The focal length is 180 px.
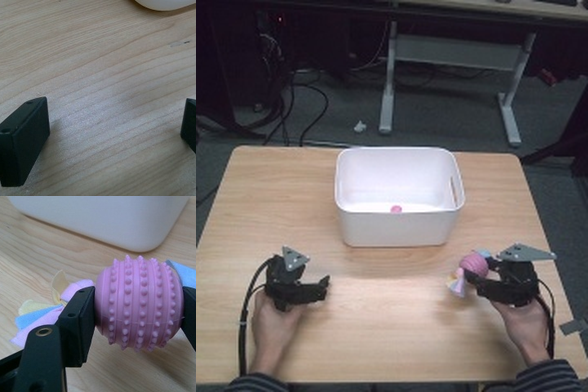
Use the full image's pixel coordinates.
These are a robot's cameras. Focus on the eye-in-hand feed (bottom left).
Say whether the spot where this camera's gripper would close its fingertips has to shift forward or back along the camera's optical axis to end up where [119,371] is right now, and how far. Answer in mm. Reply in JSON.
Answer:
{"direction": "forward", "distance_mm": 40}

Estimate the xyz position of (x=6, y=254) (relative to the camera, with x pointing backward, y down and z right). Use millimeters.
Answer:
(-255, -53, -119)

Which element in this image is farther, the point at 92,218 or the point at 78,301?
the point at 92,218

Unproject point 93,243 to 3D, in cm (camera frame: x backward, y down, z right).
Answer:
(-23.9, -6.7, -0.5)

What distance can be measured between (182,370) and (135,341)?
0.265 feet

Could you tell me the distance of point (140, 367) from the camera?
149 mm

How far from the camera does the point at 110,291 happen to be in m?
0.09

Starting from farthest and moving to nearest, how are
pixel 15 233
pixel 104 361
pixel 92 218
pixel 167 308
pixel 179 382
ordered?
pixel 15 233
pixel 92 218
pixel 104 361
pixel 179 382
pixel 167 308

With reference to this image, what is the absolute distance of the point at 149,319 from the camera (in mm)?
86

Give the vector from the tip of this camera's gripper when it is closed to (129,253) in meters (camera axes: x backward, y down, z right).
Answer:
(-0.108, -0.057, 0.014)

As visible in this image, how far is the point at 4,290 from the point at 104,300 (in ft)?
0.56

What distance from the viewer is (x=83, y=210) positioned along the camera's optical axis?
19.6cm

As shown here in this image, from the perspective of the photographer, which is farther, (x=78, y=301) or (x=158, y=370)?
(x=158, y=370)

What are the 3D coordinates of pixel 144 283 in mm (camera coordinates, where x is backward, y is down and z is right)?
(-86, -5, 23)

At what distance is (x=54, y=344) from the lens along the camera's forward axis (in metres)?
0.06

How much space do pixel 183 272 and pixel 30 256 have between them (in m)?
0.20

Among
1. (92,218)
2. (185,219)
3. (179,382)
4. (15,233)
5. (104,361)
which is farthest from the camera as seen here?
(15,233)

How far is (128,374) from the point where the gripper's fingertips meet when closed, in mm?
72

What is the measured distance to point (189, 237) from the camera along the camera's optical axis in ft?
0.71

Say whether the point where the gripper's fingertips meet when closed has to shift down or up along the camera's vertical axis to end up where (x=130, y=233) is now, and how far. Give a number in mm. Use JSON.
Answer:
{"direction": "up", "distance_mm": 70}

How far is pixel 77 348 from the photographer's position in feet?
0.25

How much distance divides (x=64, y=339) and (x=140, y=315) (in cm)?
3.6

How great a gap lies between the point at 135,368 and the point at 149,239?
132mm

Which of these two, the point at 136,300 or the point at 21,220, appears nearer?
the point at 136,300

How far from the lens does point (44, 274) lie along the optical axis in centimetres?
22.4

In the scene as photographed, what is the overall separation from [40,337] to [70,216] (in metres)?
0.19

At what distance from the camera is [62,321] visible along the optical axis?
0.07 metres
